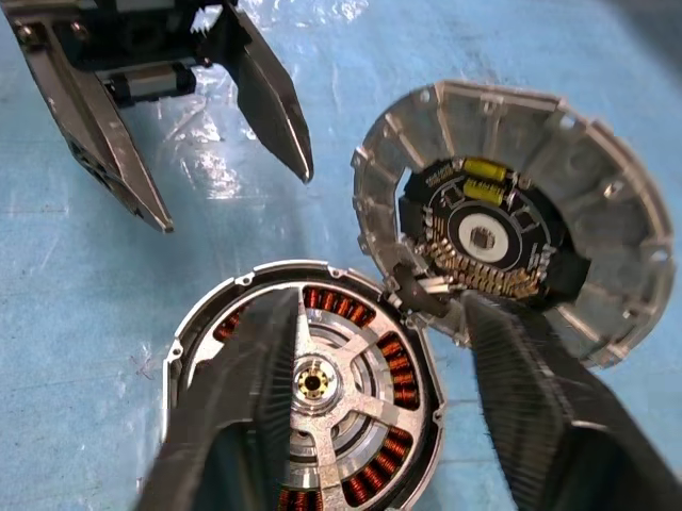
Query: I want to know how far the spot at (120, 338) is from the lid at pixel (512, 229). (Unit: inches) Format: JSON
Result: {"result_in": 5.9}
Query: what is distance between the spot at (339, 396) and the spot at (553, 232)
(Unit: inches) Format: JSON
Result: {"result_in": 3.3}
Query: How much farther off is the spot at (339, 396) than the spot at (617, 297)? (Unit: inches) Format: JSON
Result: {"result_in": 1.5}
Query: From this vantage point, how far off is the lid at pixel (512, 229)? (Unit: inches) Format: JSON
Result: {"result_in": 4.6}
